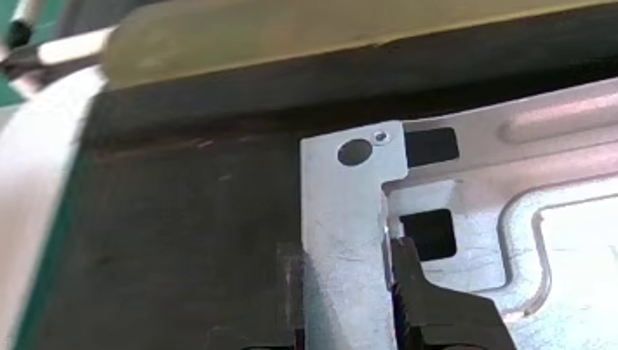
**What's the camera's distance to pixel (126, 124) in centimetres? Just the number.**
27.0

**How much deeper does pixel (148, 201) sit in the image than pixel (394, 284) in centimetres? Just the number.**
9.9

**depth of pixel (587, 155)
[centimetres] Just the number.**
19.9

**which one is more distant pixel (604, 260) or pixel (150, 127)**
pixel (150, 127)

